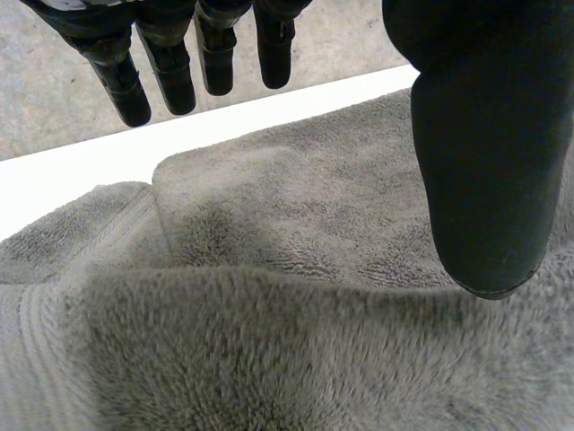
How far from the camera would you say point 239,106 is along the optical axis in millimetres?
706

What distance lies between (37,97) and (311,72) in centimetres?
52.0

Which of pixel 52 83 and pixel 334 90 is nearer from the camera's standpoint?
pixel 52 83

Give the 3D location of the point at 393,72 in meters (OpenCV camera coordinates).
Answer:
(0.249, -0.346, 0.829)

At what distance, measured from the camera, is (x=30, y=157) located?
0.58 m

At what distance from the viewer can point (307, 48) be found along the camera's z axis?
74.6 cm

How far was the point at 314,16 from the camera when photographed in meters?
0.72

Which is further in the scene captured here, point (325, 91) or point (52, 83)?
point (325, 91)

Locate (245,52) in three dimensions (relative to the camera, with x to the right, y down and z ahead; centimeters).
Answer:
(-8.4, -32.8, 69.4)

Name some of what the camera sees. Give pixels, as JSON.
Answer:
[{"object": "flat woven band", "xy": [36, 359]}]

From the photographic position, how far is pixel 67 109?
60.0 centimetres

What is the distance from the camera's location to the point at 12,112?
1.866ft

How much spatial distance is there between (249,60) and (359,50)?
0.879ft

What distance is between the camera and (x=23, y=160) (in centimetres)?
57.5

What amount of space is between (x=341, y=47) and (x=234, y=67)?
25.3 cm

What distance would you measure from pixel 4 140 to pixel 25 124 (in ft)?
0.14

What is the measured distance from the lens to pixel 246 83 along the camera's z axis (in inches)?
28.27
